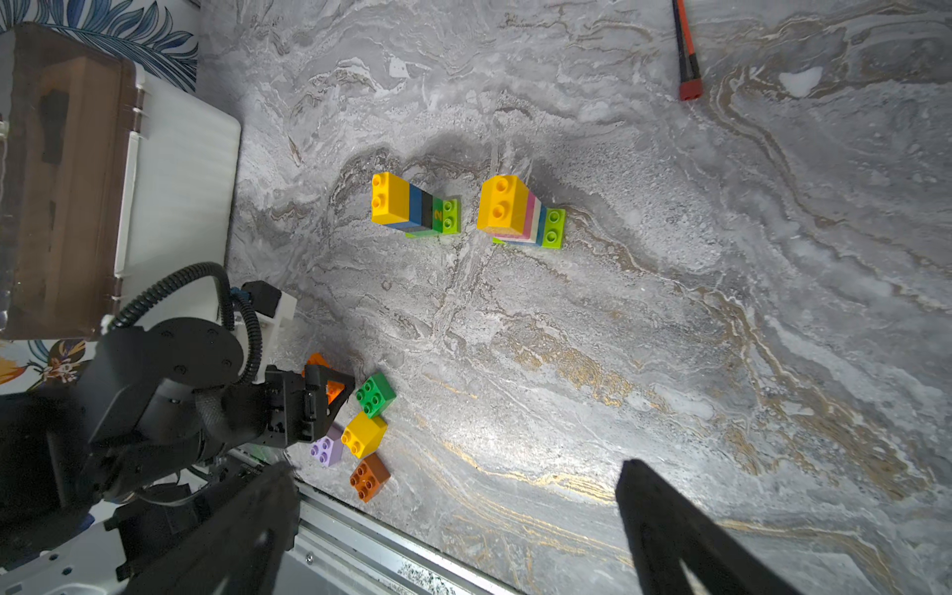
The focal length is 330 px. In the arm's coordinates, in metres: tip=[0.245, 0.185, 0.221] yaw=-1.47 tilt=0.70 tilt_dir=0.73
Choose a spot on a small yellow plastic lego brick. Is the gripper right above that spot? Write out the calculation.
Small yellow plastic lego brick: at (391, 189)
Spot straight below the gripper: (574, 376)
Offset right in the picture ≈ -0.123 m
Offset up in the picture ≈ 0.141 m
Picture right, in the arm's axes = (cos(yaw), sin(yaw)) = (cos(-1.47), sin(-1.47)) = (0.101, -0.995)
Picture up, in the arm's axes = (-sin(yaw), cos(yaw)) = (0.995, 0.101)
Move = offset right * picture right + offset up * picture up = -0.123 * (0.101, -0.995) + 0.141 * (0.995, 0.101) = (0.128, 0.137) m
Goal = tip + move = (0.245, 0.185) + (0.128, 0.137) = (0.373, 0.322) m
Distance to move = sqrt(0.128^2 + 0.137^2) = 0.187 m
Lined up (within 0.02 m)? 0.187 >= 0.02, so no
